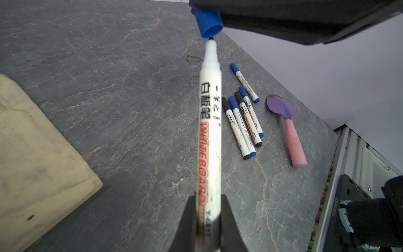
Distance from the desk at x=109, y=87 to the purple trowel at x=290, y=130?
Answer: approx. 370mm
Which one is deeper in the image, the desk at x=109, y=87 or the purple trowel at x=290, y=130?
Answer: the purple trowel
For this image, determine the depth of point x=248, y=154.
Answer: approx. 258mm
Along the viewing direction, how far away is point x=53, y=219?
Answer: approx. 145mm
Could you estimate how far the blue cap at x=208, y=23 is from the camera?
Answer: approx. 79mm
